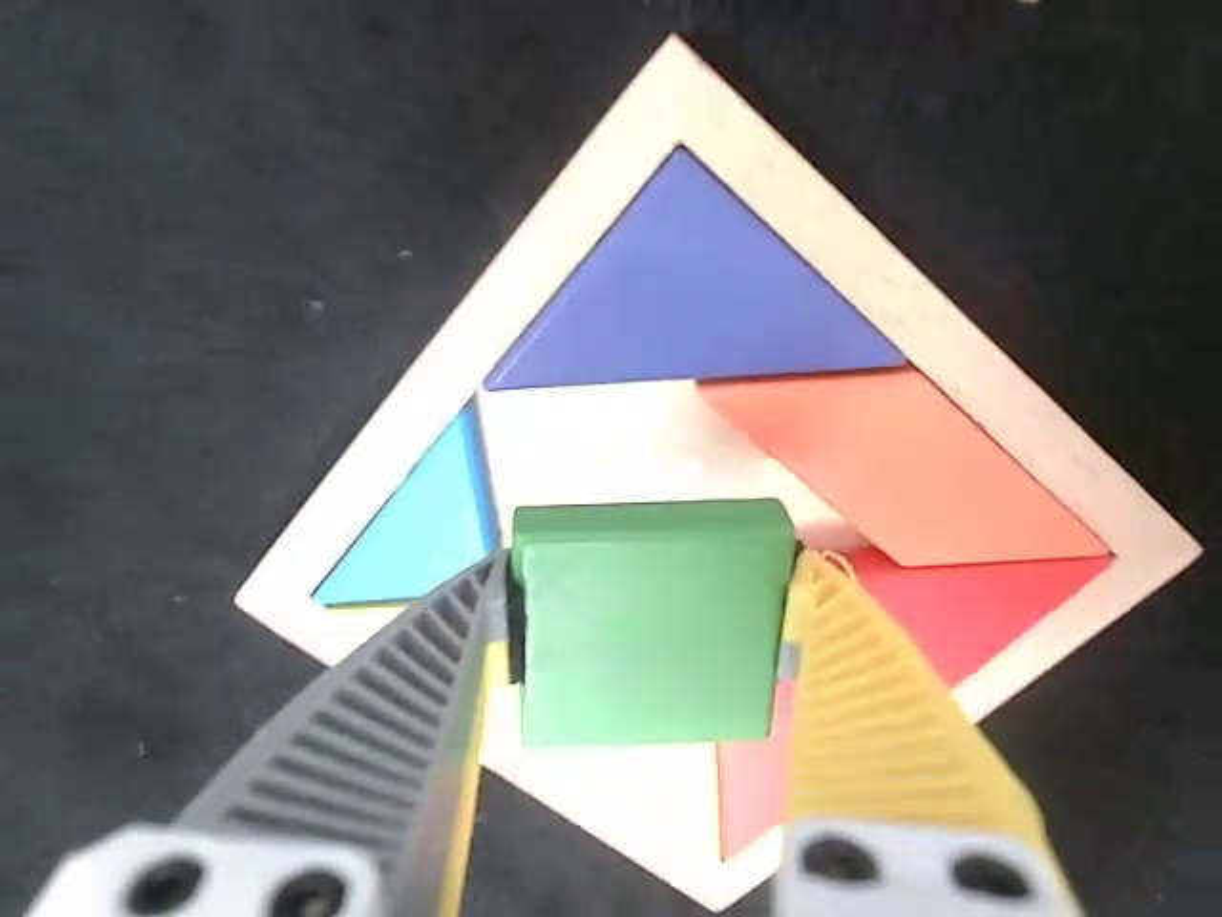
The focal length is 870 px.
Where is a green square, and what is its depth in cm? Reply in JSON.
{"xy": [650, 640], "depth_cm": 11.7}
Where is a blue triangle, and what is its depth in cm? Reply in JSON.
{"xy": [688, 287], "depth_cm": 13.0}
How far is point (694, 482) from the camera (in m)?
0.147
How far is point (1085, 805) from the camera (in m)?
0.177
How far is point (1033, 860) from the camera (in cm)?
7.2
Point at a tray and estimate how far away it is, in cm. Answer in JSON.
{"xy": [480, 335], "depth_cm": 13.7}
